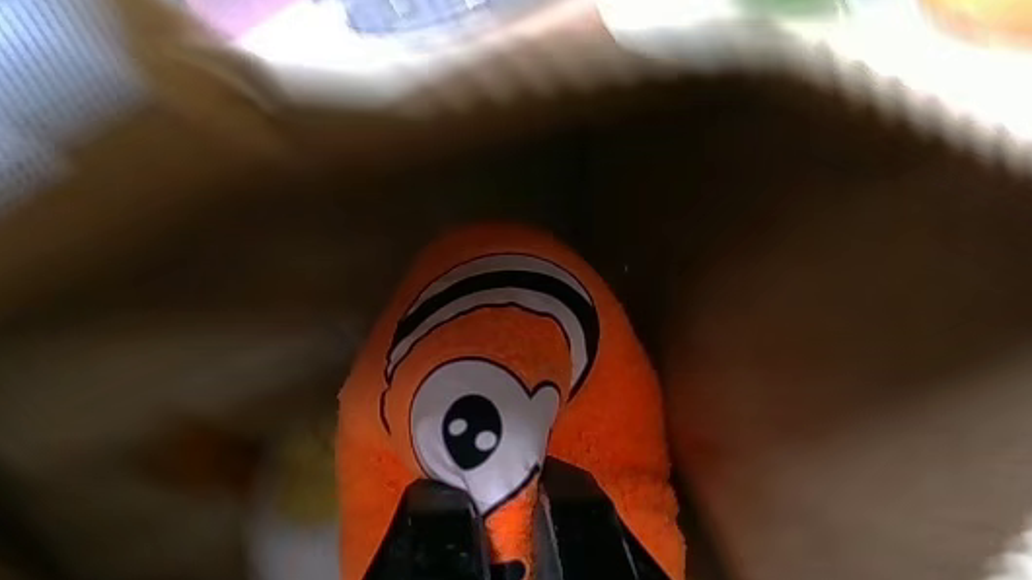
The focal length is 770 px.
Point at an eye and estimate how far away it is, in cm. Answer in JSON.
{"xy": [478, 425], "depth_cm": 9.8}
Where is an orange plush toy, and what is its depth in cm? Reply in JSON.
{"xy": [503, 361], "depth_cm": 10.1}
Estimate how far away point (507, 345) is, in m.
0.10
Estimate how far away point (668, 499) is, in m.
0.10
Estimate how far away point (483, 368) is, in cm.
10.1
